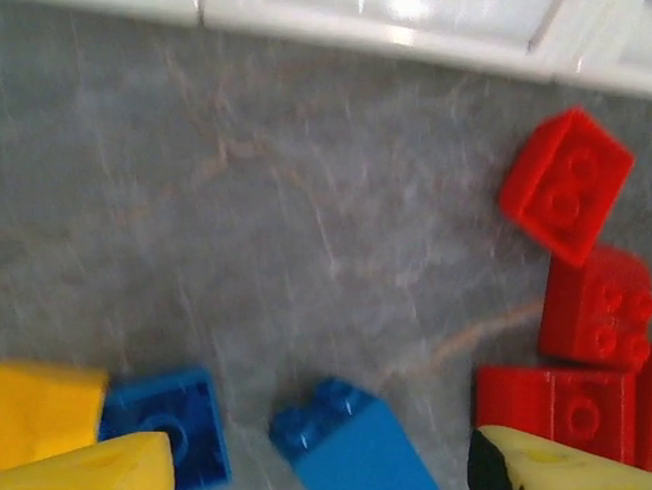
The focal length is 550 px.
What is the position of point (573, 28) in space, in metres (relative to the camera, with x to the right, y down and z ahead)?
(0.078, -0.068, 0.175)

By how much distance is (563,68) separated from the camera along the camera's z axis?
18.5 centimetres

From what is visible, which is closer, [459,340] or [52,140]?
[52,140]

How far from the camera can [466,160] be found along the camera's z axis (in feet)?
0.678

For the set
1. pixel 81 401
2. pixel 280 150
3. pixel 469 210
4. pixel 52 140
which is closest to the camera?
pixel 81 401

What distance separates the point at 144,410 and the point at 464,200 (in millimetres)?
132

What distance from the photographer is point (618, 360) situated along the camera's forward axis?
7.68 inches

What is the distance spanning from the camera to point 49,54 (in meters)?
0.162

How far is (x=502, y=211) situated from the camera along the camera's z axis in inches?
7.63

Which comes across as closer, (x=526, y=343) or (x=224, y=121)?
(x=224, y=121)

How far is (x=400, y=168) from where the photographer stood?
19.8 centimetres

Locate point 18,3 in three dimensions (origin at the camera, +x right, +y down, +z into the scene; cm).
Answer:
(-9.2, -7.3, 16.1)

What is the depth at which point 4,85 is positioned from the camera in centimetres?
15.8

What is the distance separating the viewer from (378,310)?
0.190 meters

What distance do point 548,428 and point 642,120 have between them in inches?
5.54

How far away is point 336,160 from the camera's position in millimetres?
190

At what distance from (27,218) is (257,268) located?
0.231ft

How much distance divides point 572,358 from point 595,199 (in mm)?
60

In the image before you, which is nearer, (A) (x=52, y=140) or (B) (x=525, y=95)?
(A) (x=52, y=140)

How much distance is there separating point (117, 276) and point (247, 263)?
0.133 ft

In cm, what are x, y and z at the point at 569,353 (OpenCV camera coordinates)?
(8.7, 3.9, 19.6)

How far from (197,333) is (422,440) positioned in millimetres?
88

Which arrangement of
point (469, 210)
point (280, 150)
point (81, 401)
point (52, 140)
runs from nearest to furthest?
1. point (81, 401)
2. point (52, 140)
3. point (280, 150)
4. point (469, 210)
